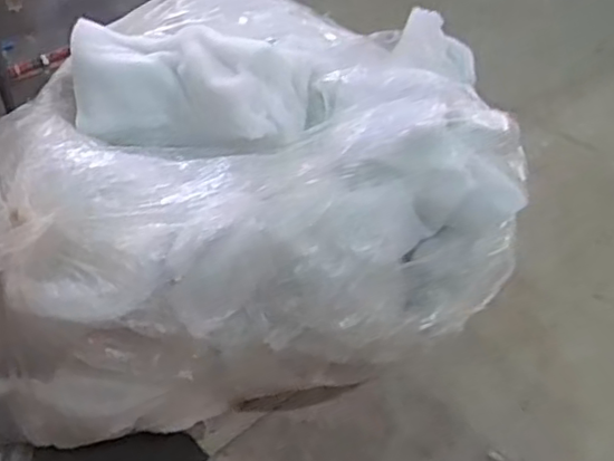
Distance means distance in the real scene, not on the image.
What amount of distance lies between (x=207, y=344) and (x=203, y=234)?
0.196 m

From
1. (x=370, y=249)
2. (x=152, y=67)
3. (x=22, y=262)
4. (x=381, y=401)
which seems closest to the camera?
(x=22, y=262)

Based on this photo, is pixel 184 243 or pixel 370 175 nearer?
pixel 184 243

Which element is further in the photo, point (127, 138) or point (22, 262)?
point (127, 138)

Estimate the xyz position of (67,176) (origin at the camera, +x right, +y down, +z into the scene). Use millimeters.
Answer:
(-411, -93, 1157)

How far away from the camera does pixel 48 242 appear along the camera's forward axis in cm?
117.4

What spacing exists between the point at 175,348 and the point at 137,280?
150 millimetres

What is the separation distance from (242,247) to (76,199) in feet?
0.979

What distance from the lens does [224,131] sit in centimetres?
139.8

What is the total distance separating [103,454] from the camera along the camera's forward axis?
1.376 m

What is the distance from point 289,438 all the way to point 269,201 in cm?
62.8

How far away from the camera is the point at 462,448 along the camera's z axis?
164.5 cm

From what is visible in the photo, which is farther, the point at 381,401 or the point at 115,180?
the point at 381,401

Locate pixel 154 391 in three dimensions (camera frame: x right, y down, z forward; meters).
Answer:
(-0.283, 0.300, 1.275)

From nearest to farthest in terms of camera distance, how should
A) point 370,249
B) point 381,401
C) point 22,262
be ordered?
1. point 22,262
2. point 370,249
3. point 381,401

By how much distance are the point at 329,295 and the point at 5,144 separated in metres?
0.738

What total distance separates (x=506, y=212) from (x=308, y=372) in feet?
1.530

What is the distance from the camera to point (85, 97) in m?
1.538

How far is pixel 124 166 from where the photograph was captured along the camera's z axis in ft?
3.997

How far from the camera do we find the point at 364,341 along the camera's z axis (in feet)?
4.217

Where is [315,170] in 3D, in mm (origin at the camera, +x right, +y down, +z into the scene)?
(9, -108, 1297)

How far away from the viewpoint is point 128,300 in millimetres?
1144

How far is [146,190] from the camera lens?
119.4cm
